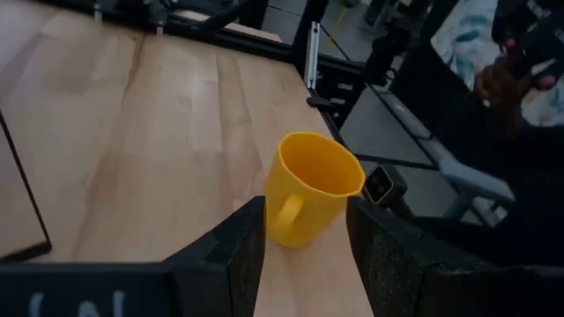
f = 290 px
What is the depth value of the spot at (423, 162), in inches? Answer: ~95.6 inches.
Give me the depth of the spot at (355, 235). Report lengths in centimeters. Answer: ~9.5 centimeters.
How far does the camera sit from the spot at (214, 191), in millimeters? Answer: ~325 millimeters.
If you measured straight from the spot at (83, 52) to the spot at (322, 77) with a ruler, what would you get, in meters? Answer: ~0.512 meters.
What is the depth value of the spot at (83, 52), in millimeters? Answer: ~436 millimeters.
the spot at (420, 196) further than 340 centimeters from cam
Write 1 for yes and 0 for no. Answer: 0
